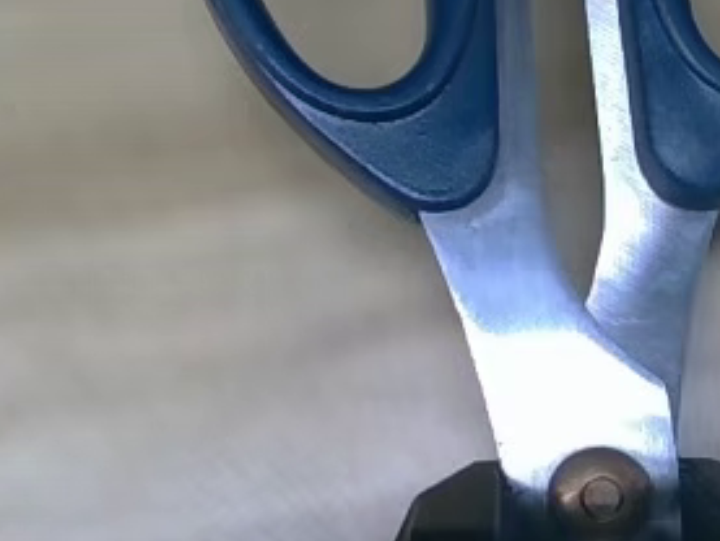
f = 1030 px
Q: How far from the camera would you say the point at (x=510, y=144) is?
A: Approximately 0.100 m
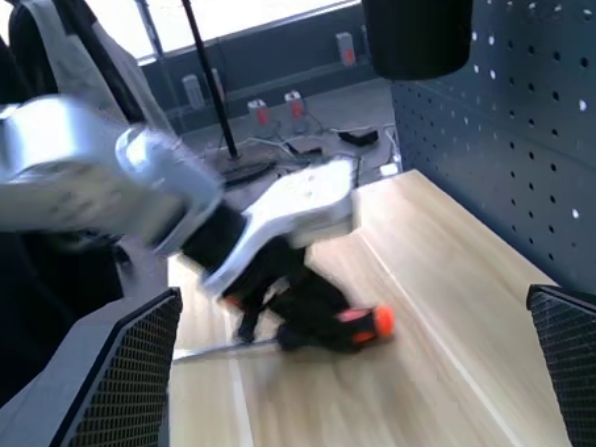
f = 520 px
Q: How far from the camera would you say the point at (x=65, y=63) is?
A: Approximately 1.298 m
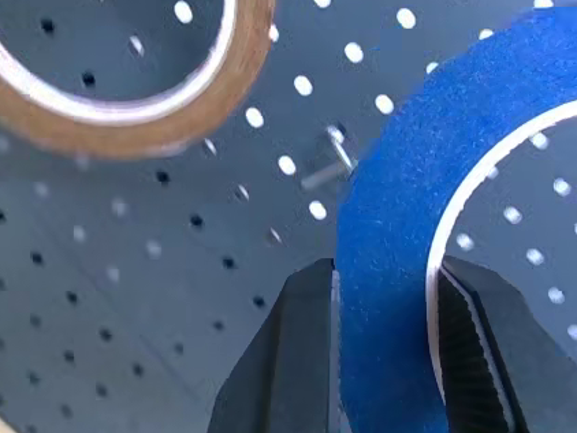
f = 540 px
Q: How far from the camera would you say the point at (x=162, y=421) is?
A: Approximately 0.280 m
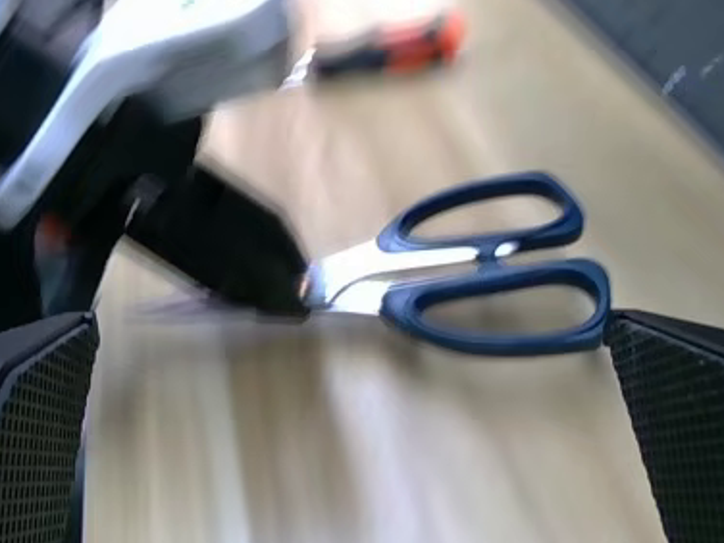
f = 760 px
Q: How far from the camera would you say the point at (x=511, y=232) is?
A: Approximately 0.314 m
